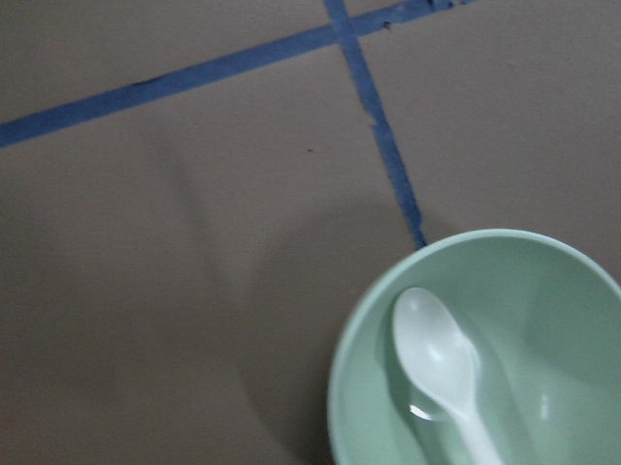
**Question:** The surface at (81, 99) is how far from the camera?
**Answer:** 0.205 metres.

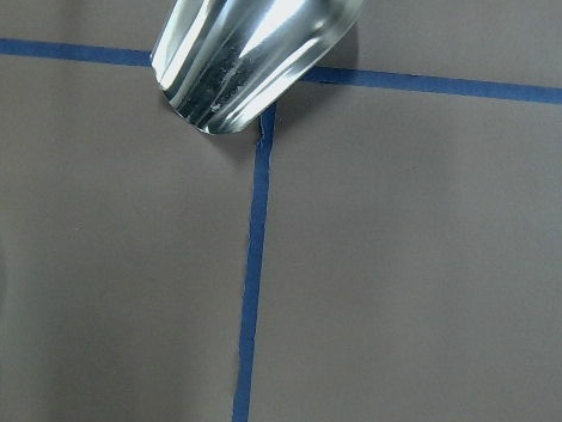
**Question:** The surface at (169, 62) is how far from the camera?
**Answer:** 0.342 metres.

